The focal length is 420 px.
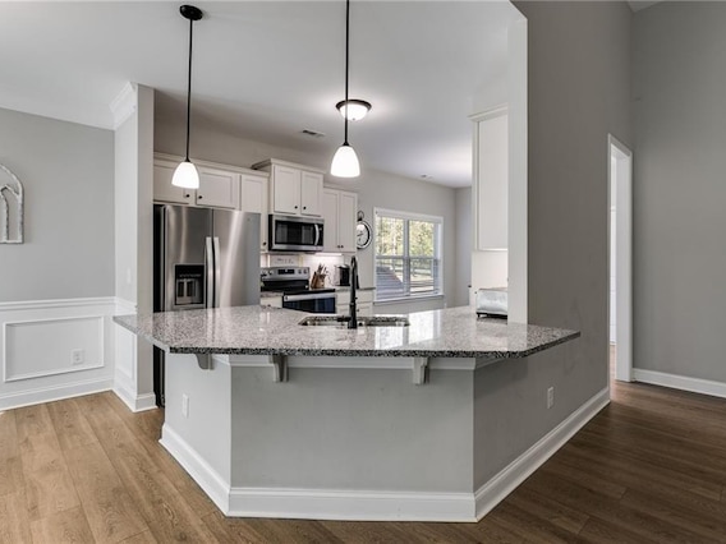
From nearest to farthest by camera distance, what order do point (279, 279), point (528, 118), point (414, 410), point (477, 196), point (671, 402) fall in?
point (414, 410), point (528, 118), point (477, 196), point (671, 402), point (279, 279)

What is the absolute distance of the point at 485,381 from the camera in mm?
1978

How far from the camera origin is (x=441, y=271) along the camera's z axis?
7706 millimetres

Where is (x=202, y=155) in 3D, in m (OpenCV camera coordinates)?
(-1.68, -1.22, 4.44)

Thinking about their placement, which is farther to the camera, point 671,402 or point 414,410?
point 671,402

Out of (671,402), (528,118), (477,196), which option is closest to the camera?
(528,118)

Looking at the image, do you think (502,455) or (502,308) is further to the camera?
(502,308)

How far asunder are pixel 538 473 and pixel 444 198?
6027mm

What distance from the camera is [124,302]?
3725mm

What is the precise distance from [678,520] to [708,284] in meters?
2.59

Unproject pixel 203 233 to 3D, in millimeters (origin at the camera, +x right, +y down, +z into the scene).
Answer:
(-1372, -335, 3663)

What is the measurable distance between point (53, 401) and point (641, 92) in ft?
19.8

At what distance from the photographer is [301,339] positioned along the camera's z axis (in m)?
1.77

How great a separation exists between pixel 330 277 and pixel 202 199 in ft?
7.13

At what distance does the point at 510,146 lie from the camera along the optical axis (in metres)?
2.43

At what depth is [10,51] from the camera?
9.23 ft

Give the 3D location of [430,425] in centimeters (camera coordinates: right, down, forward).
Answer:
(31, 70, 193)

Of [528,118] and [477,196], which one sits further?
[477,196]

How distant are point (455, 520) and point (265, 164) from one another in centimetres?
390

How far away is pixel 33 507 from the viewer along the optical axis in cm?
207

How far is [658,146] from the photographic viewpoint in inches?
155

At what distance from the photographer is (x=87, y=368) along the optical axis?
3.90m

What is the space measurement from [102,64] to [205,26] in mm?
1005
